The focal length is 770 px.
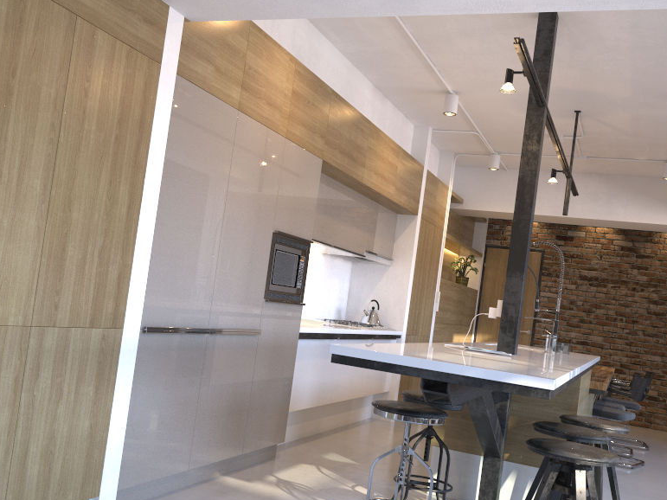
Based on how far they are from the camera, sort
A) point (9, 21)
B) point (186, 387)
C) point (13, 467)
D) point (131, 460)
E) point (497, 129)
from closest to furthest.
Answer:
point (9, 21) < point (13, 467) < point (131, 460) < point (186, 387) < point (497, 129)

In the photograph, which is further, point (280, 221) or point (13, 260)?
point (280, 221)

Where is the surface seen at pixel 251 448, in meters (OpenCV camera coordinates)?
(-0.49, 1.19, 4.54)

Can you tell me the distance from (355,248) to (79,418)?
147 inches

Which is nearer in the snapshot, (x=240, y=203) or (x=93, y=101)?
(x=93, y=101)

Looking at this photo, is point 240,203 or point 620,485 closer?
point 240,203

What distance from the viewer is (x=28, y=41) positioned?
2.60m

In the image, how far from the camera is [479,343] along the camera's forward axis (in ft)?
18.0

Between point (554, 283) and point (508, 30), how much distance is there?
246 inches

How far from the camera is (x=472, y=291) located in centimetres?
1039

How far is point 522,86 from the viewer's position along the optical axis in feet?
19.4

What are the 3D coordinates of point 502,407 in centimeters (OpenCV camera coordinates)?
(94, 88, 432)

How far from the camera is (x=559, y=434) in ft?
11.5

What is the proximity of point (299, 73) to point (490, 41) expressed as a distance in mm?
1315

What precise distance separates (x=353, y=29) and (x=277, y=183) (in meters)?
1.32

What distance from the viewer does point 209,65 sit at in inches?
145

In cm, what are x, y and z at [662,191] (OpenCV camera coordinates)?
(355, -63, 851)

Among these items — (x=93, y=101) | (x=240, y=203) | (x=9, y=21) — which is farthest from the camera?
(x=240, y=203)

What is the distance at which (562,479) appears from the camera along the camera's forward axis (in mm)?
3123

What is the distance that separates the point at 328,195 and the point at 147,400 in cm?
270

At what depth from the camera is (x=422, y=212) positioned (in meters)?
7.60

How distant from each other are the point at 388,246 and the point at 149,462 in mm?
4168

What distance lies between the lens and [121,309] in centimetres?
323
